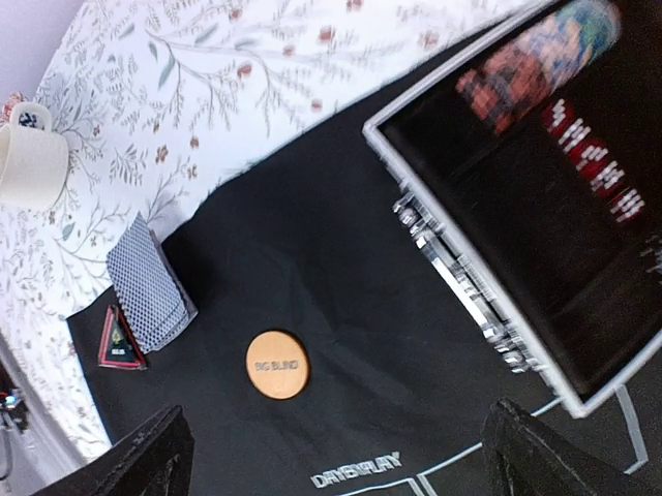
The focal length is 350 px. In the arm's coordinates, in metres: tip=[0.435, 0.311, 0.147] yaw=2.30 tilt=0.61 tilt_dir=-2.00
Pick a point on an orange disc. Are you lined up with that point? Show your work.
Orange disc: at (276, 361)
Where the gripper would land, going straight down: (390, 349)
Gap right in the picture ≈ -0.078 m
Gap up in the picture ≈ -0.011 m
Picture right, in the arm's axes = (cos(yaw), sin(yaw)) = (cos(2.30), sin(2.30)) = (-0.666, 0.746)
Picture up, in the arm's axes = (-sin(yaw), cos(yaw)) = (-0.746, -0.666)
Move = gap right × picture right + gap up × picture up = -0.078 × (-0.666, 0.746) + (-0.011) × (-0.746, -0.666) = (0.060, -0.051) m
Goal = tip + move = (0.435, 0.311) + (0.060, -0.051) = (0.495, 0.260) m
Length of the move = √(0.060² + (-0.051)²) = 0.079 m
Lined up (within 0.02 m)? 0.079 ≥ 0.02, so no
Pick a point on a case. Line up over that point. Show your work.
Case: at (545, 253)
Where the gripper would land, going straight down: (390, 349)
Gap right in the picture ≈ 0.097 m
Gap up in the picture ≈ 0.054 m
Picture right, in the arm's axes = (cos(yaw), sin(yaw)) = (cos(2.30), sin(2.30)) = (-0.666, 0.746)
Picture up, in the arm's axes = (-sin(yaw), cos(yaw)) = (-0.746, -0.666)
Move = gap right × picture right + gap up × picture up = 0.097 × (-0.666, 0.746) + 0.054 × (-0.746, -0.666) = (-0.105, 0.036) m
Goal = tip + move = (0.435, 0.311) + (-0.105, 0.036) = (0.330, 0.347) m
Length of the move = √((-0.105)² + 0.036²) = 0.111 m
Lined up already (within 0.02 m)? 0.111 ≥ 0.02, so no
